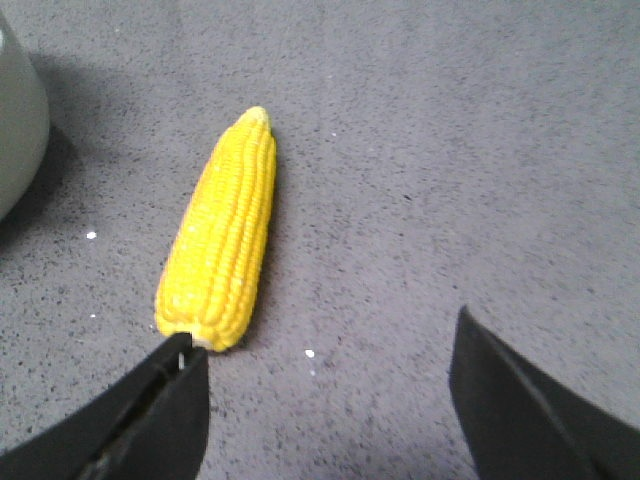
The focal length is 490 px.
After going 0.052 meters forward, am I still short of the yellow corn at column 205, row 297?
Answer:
yes
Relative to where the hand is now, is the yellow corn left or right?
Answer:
left
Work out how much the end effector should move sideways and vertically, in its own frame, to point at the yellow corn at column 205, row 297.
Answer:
0.059 meters to the left, 0.047 meters down
